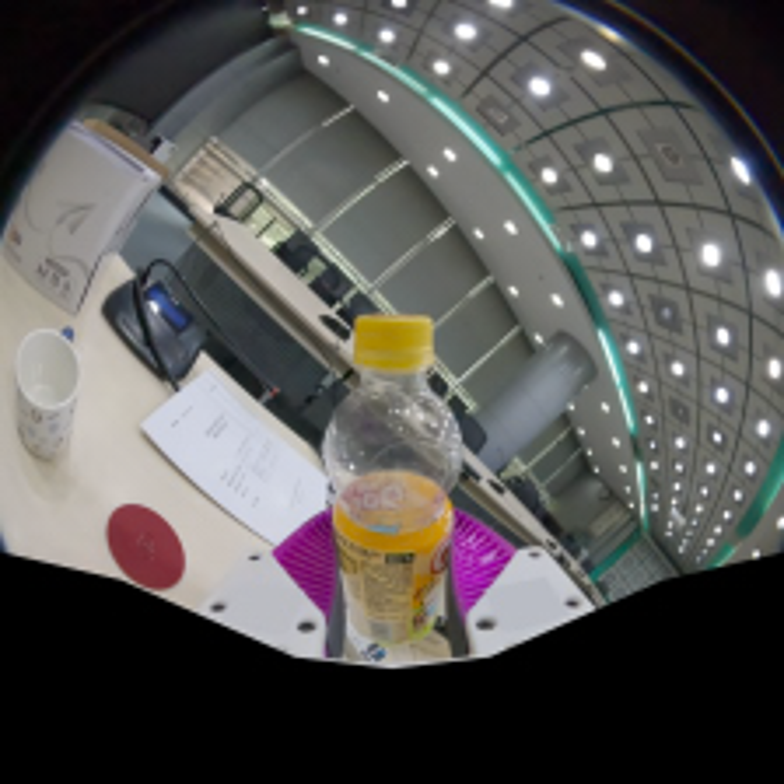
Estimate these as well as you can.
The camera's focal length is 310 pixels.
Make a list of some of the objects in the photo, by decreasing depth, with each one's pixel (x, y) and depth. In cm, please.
1. black chair: [456, 407]; 670.4 cm
2. black chair: [435, 383]; 617.2 cm
3. black chair: [568, 544]; 599.8 cm
4. black chair: [358, 306]; 483.6 cm
5. black chair: [330, 285]; 441.2 cm
6. black chair: [526, 491]; 396.0 cm
7. black chair: [299, 250]; 382.3 cm
8. black chair: [474, 435]; 356.6 cm
9. black electronic device: [334, 323]; 170.2 cm
10. black electronic device: [180, 341]; 39.6 cm
11. white printed paper: [236, 460]; 38.5 cm

